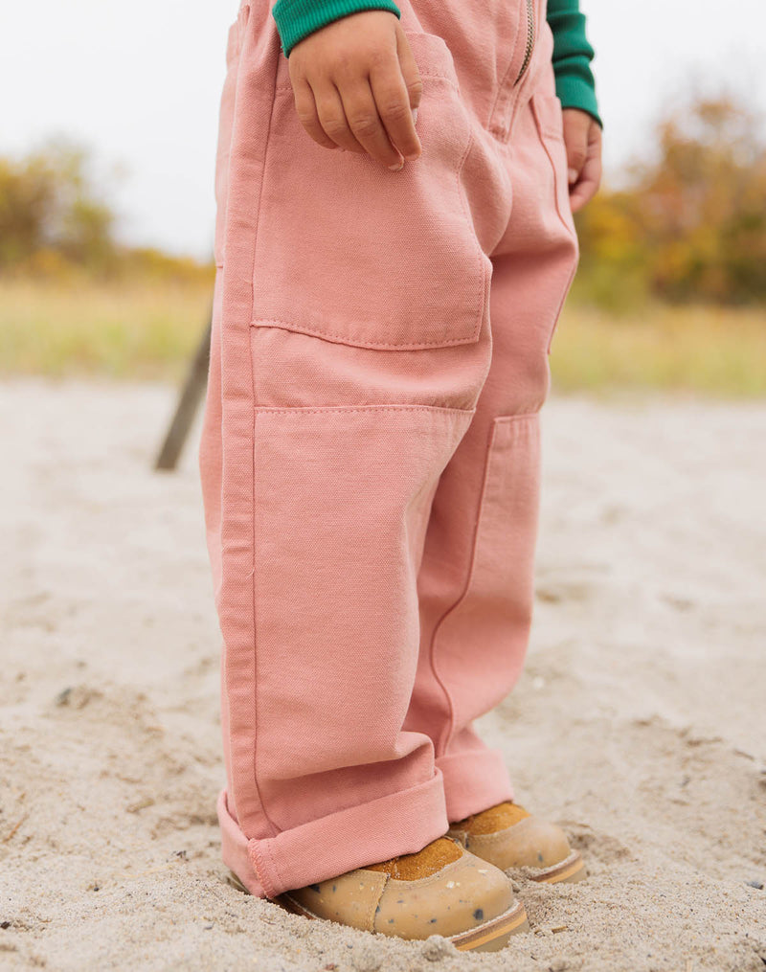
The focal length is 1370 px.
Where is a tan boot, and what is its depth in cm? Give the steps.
Location: (421, 899)
Endpoints: (279, 895), (522, 905)
Size in pixels = sqrt((522 - 279)^2 + (905 - 895)^2) = 243 px
Actual size ≈ 12.4 cm
Depth = focal length * actual size / size in pixels = 1370 * 12.4 / 243 = 69.9 cm
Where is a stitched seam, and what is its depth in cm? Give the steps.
Location: (254, 473)
Endpoints: (248, 12), (271, 829)
Size in pixels = sqrt((271 - 248)^2 + (829 - 12)^2) = 817 px
Actual size ≈ 42.5 cm
Depth = focal length * actual size / size in pixels = 1370 * 42.5 / 817 = 71.3 cm
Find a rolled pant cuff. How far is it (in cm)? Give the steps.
Location: (335, 840)
Endpoints: (227, 865), (444, 813)
Size in pixels = sqrt((444 - 227)^2 + (865 - 813)^2) = 223 px
Actual size ≈ 11.6 cm
Depth = focal length * actual size / size in pixels = 1370 * 11.6 / 223 = 71.3 cm
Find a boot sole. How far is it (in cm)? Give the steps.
Location: (460, 941)
Endpoints: (230, 880), (529, 929)
Size in pixels = sqrt((529 - 230)^2 + (929 - 880)^2) = 303 px
Actual size ≈ 15.5 cm
Depth = focal length * actual size / size in pixels = 1370 * 15.5 / 303 = 70.1 cm
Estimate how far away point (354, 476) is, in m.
0.68
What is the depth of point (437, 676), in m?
0.79
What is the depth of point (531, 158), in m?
0.77
